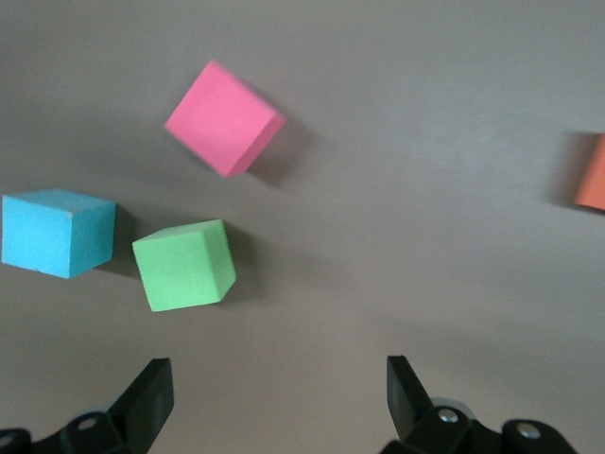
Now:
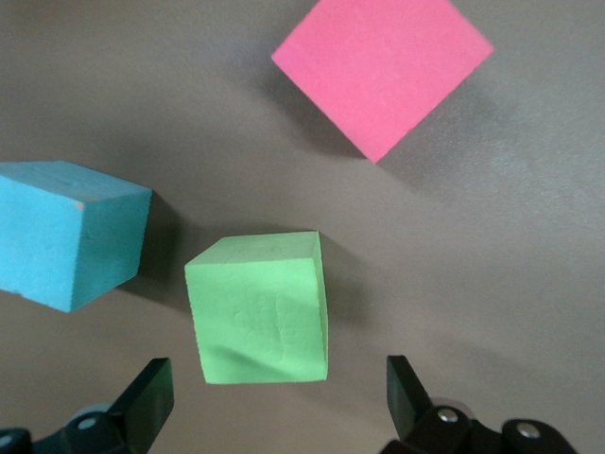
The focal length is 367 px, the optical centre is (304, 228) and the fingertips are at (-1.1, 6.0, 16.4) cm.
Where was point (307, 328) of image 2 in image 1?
[204, 271]
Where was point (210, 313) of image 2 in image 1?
[149, 269]
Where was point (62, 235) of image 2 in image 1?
[61, 233]
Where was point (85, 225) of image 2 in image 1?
[74, 226]
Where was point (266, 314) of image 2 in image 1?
[181, 266]
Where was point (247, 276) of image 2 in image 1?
[167, 245]
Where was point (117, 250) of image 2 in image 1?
[96, 240]
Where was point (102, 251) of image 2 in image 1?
[86, 241]
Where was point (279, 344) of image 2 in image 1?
[190, 283]
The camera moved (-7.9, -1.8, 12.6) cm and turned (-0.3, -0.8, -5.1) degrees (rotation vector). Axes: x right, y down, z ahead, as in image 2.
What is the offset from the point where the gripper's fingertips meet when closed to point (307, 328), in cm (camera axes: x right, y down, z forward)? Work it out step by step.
Same point in image 1: (204, 271)
Lens distortion: small
Without the rotation = (204, 271) rotated by (0.3, 0.8, 5.1) degrees = (206, 260)
Parallax in x = 206 - 307 = -101 px
Pixels from centre = 206 - 304 = -98 px
Depth = (focal length × move right - pixels from centre × move ahead) / parallax = (367 × (-7.9) - (-98) × 12.6) / (-101) = (-2899.3 - (-1234.8)) / (-101) = -1664.5 / (-101) = 16.5 cm
Right of the camera = (x - centre x) × depth / focal length = (307 - 304) × 16.5 / 367 = 0.1 cm
Down from the camera = (y - centre y) × depth / focal length = (328 - 228) × 16.5 / 367 = 4.5 cm
From the fingertips = (right, down, depth) - fingertips = (0.1, 4.5, 16.5) - (-1.1, 6.0, 16.4) = (1.2, -1.5, 0.1) cm
If I closed now, would that point be between the fingertips? maybe
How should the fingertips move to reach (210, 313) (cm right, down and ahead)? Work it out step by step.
Same point in image 1: (149, 269)
Lens distortion: small
Without the rotation = (149, 269) rotated by (0.3, 0.8, 5.1) degrees = (152, 253)
Parallax in y = 253 - 313 = -60 px
Pixels from centre = 253 - 228 = 25 px
Depth = (focal length × move down - pixels from centre × move ahead) / parallax = (367 × (-1.8) - 25 × 12.6) / (-60) = (-660.6 - 315) / (-60) = -975.6 / (-60) = 16.3 cm
Right of the camera = (x - centre x) × depth / focal length = (210 - 304) × 16.3 / 367 = -4.2 cm
Down from the camera = (y - centre y) × depth / focal length = (313 - 228) × 16.3 / 367 = 3.8 cm
From the fingertips = (right, down, depth) - fingertips = (-4.2, 3.8, 16.3) - (-1.1, 6.0, 16.4) = (-3.1, -2.2, -0.1) cm
If I closed now, would that point be between the fingertips? no
